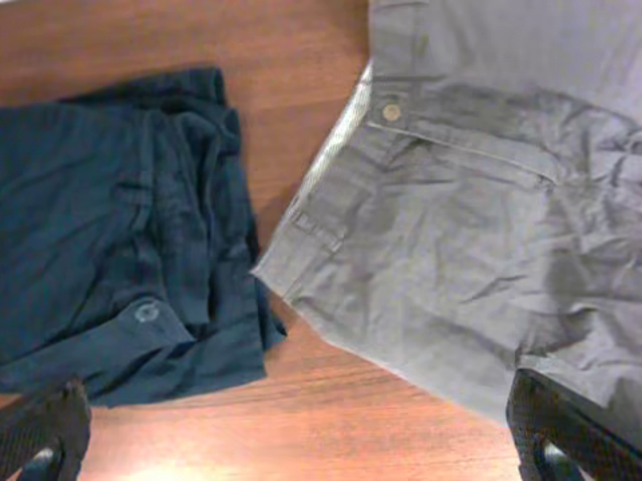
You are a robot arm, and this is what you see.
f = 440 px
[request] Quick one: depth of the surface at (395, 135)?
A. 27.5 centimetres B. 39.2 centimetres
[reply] B
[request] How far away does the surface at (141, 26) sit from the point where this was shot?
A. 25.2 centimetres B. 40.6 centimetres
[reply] B
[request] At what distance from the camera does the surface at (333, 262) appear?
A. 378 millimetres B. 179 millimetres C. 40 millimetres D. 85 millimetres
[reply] A
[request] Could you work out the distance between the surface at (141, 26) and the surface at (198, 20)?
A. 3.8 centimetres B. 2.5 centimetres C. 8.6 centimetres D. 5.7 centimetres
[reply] D
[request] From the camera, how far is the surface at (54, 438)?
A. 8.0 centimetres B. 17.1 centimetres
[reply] A
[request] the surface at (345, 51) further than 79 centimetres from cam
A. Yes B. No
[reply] B
